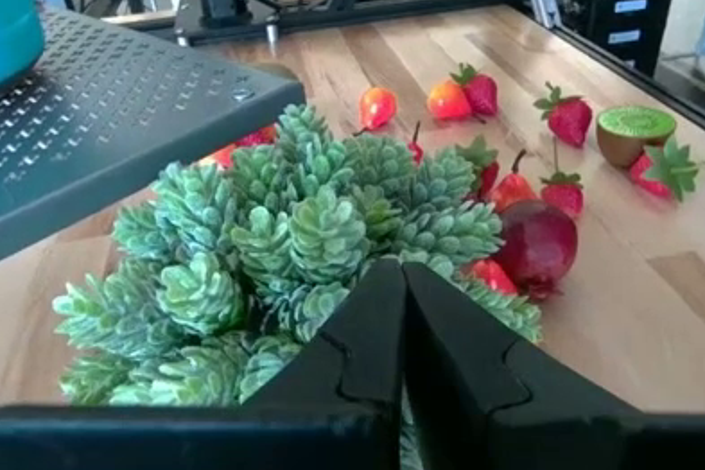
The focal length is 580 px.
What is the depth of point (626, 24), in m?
0.89
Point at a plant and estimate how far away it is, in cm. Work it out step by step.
Pixel: (255, 243)
Edge pixels: (54, 300), (491, 207)
Span in pixels = √((491 − 54)² + (300 − 207)²) = 447 px
Real span ≈ 12.8 cm
Depth = focal length × real span / span in pixels = 580 × 12.8 / 447 = 16.6 cm
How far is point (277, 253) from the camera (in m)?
0.17
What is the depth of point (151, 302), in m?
0.16
